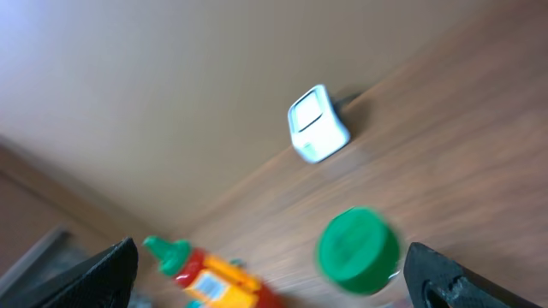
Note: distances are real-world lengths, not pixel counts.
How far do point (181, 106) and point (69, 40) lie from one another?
29.3cm

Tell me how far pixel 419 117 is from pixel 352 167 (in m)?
0.120

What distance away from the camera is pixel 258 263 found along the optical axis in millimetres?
457

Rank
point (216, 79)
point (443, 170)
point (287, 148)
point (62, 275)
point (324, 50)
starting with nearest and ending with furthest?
point (62, 275), point (443, 170), point (324, 50), point (216, 79), point (287, 148)

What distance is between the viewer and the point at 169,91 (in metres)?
0.683

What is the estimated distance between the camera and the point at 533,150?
0.245 meters

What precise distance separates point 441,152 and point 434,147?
0.048 ft

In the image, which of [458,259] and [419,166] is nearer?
[458,259]

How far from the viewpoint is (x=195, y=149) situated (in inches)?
30.84

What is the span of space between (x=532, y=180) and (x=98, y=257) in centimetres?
30.4

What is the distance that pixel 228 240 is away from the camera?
0.605m

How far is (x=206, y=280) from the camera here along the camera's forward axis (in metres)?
0.298

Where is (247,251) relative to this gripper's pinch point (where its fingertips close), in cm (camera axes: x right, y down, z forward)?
(-4.4, 14.7, 41.5)

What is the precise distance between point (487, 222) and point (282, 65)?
0.460m

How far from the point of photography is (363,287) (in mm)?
196

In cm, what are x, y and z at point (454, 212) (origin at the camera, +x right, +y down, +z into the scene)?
(17.3, 5.6, 26.0)

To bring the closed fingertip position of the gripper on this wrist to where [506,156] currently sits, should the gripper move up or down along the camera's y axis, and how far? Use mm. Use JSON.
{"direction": "up", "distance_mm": 32}

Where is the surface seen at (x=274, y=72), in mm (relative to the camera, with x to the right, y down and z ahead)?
(7, -175, 601)

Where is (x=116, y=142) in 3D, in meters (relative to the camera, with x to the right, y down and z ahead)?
(-0.466, -0.032, 0.828)

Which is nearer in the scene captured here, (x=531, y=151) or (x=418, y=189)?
(x=531, y=151)

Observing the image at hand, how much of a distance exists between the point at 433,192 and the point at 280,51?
0.405 m

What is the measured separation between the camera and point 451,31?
0.482 metres

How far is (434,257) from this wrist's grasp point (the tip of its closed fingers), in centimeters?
5.0

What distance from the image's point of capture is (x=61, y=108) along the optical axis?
78.5 centimetres

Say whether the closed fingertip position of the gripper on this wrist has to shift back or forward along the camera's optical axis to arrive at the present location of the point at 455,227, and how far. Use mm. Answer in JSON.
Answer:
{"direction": "forward", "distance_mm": 155}

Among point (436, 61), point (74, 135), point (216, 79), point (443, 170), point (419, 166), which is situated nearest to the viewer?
point (443, 170)
